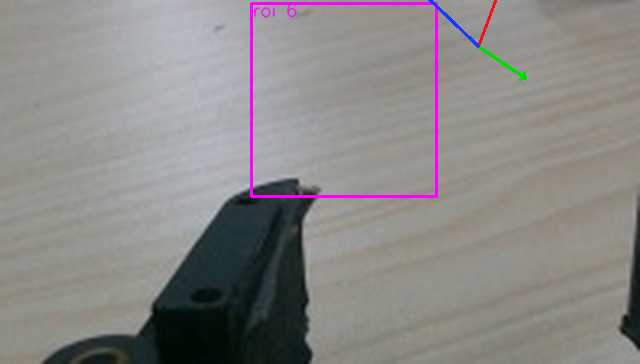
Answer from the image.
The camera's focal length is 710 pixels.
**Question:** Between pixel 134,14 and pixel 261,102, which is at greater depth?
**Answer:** pixel 134,14

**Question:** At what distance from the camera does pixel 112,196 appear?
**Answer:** approximately 20.1 cm

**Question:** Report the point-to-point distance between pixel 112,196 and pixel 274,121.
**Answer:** approximately 5.3 cm

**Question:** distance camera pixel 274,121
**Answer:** approximately 22.4 cm

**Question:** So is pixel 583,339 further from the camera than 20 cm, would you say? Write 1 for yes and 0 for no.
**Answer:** 0

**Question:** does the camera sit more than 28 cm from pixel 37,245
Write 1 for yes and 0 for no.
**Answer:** 0

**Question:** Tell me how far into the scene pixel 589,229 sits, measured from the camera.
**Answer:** approximately 17.5 cm

